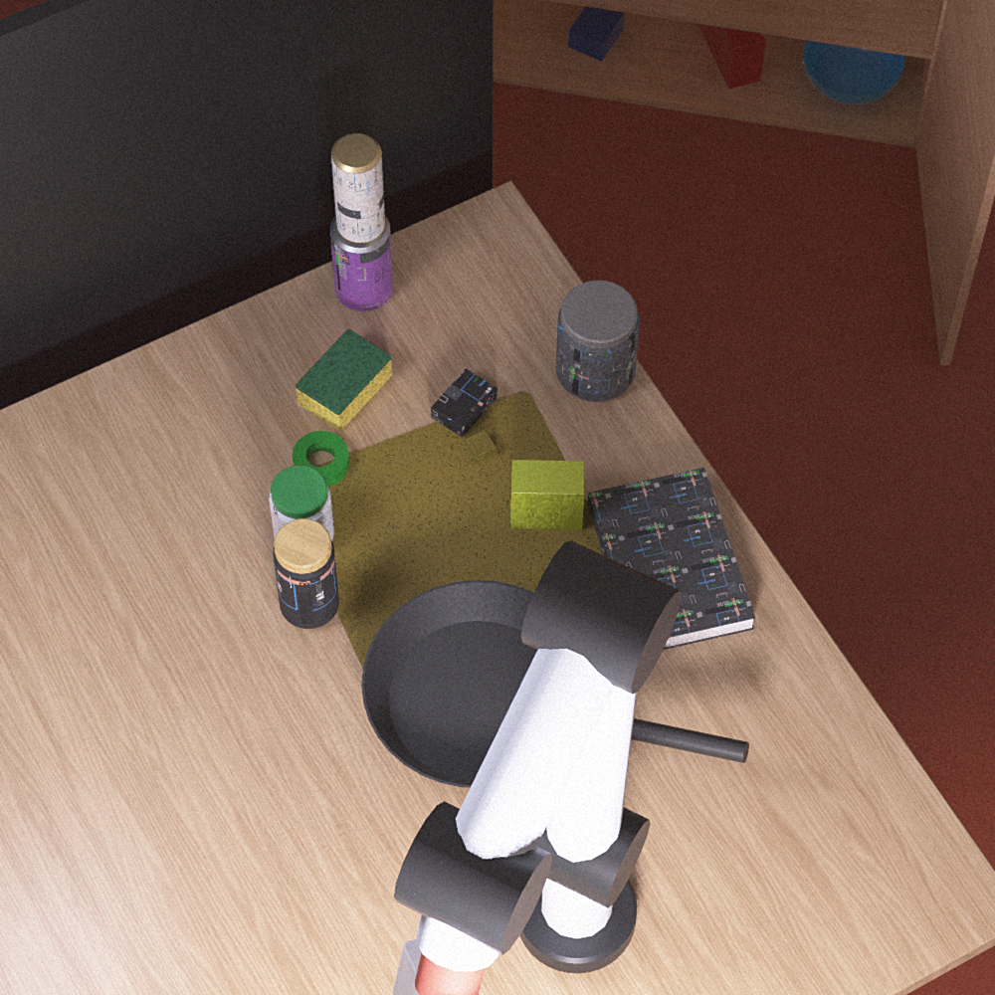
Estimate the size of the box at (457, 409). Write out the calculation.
Actual span ≈ 6.9 cm
Opposite edges: (443, 425), (483, 380)
Apparent span = √((483 − 443)² + (425 − 380)²) = 60 px
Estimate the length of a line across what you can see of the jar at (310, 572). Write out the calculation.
Actual span ≈ 6.2 cm
Opposite edges: (275, 577), (336, 570)
Apparent span = √((336 − 275)² + (577 − 570)²) = 61 px
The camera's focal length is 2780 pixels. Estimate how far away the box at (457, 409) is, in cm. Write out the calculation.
Distance = focal length × actual span / apparent span = 2780 × 6.9 / 60 = 319.7 cm
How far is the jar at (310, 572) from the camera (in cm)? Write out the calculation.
Distance = focal length × actual span / apparent span = 2780 × 6.2 / 61 = 282.6 cm
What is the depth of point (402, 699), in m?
2.896
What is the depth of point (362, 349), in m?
3.076
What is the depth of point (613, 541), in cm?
296.8
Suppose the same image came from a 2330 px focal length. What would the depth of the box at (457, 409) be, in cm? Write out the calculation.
Distance = focal length × actual span / apparent span = 2330 × 6.9 / 60 = 267.9 cm
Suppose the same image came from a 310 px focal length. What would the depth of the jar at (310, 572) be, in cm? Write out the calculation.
Distance = focal length × actual span / apparent span = 310 × 6.2 / 61 = 31.5 cm
